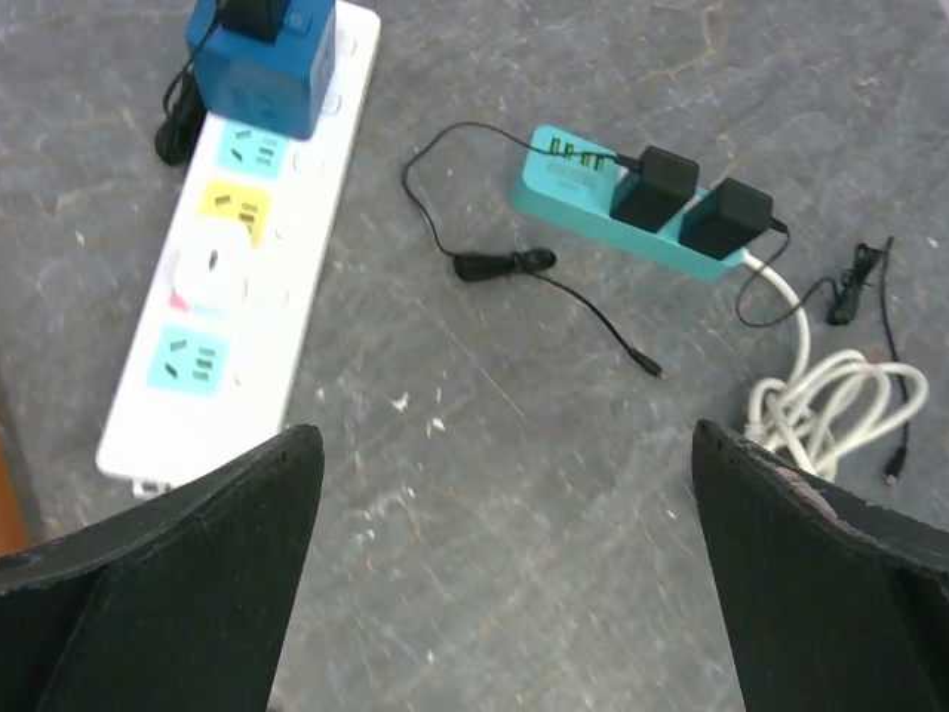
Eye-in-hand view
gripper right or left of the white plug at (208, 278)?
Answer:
right
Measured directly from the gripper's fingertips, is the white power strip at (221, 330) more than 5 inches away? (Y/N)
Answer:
Y
